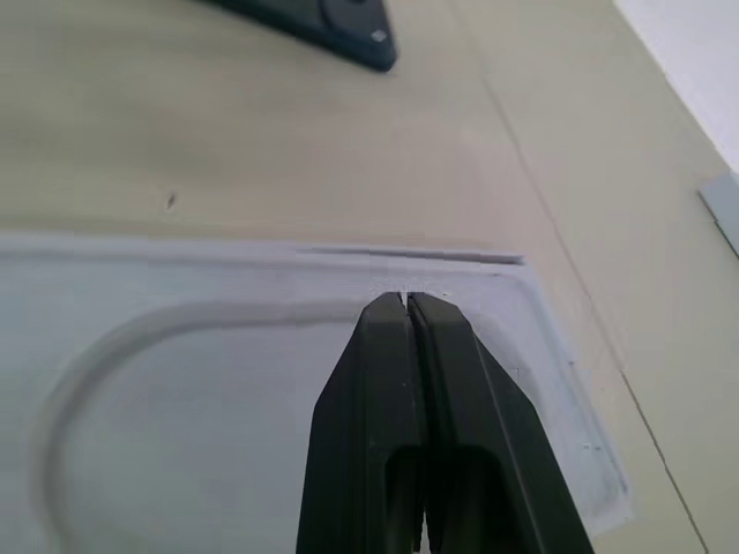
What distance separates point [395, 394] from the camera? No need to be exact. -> 6 centimetres
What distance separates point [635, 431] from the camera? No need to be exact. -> 21 centimetres
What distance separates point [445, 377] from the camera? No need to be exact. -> 7 centimetres
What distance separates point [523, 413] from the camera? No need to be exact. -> 6 centimetres
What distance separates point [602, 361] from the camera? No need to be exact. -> 22 centimetres
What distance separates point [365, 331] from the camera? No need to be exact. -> 7 centimetres
